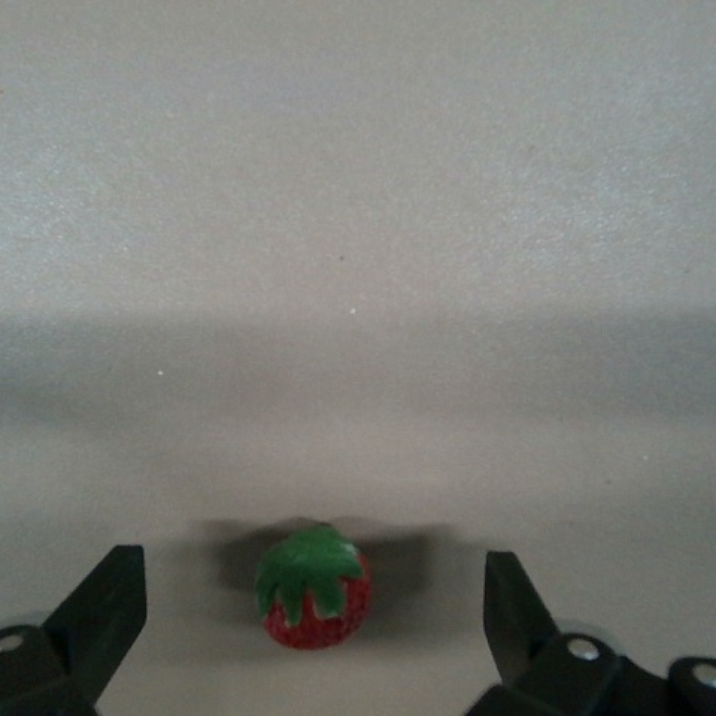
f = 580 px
the small red strawberry at pixel (313,601) fingertip range ... 2.4 centimetres
